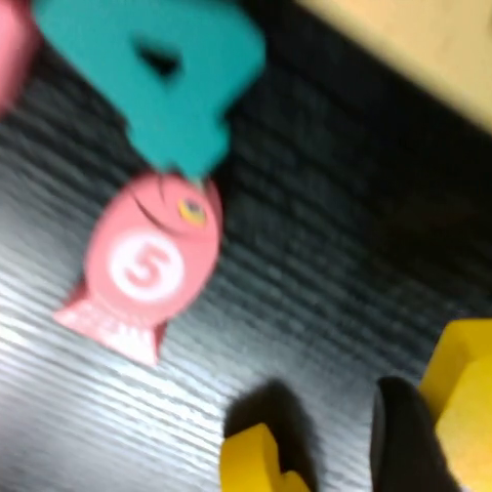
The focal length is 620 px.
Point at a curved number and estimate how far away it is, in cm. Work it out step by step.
Location: (146, 265)
Edges: (110, 268), (183, 268)
Apparent span = 183 - 110 = 73 px
True span ≈ 1.5 cm
Distance from the camera = focal length * true span / apparent span = 620 * 1.5 / 73 = 12.7 cm
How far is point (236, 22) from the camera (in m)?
0.102
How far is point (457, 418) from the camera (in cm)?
10.3
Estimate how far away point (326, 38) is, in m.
0.116
